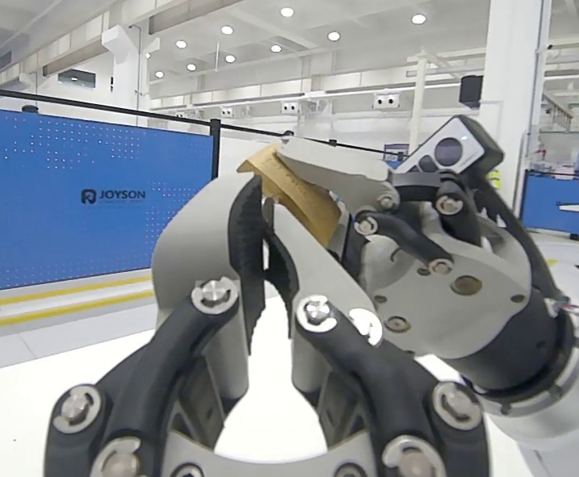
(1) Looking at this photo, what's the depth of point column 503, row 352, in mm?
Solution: The depth is 202 millimeters.
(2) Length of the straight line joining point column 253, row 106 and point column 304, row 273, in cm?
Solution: Approximately 771.9 centimeters.
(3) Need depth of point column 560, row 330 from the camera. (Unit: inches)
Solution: Roughly 8.2 inches from the viewpoint.
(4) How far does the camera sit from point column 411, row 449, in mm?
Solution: The camera is 69 millimeters from point column 411, row 449.
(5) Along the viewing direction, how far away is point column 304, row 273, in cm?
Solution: Close to 11.4 centimeters.
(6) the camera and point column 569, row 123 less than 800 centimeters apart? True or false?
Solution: true
